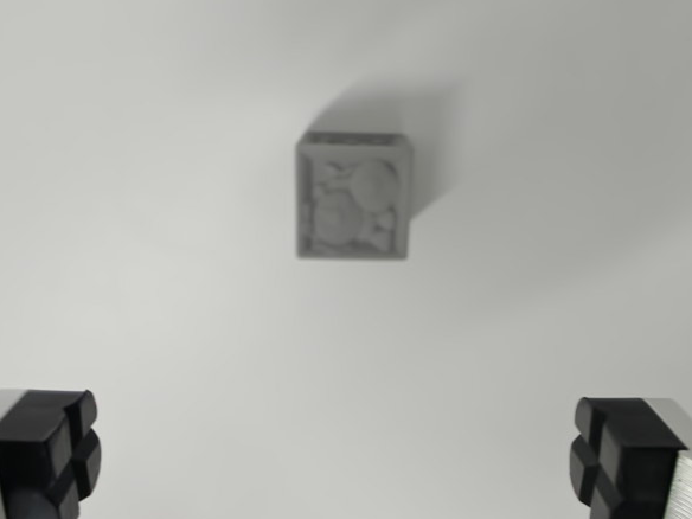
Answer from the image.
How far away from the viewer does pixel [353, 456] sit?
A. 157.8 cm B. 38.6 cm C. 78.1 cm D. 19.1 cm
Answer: B
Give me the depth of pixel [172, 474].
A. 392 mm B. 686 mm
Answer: A
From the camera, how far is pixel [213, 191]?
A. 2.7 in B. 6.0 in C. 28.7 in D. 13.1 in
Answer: D
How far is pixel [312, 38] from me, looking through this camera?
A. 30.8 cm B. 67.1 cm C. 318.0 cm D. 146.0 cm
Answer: A
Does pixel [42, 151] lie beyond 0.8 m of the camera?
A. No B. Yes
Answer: A
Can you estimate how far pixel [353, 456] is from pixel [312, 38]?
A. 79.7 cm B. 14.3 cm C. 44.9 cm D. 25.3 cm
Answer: D
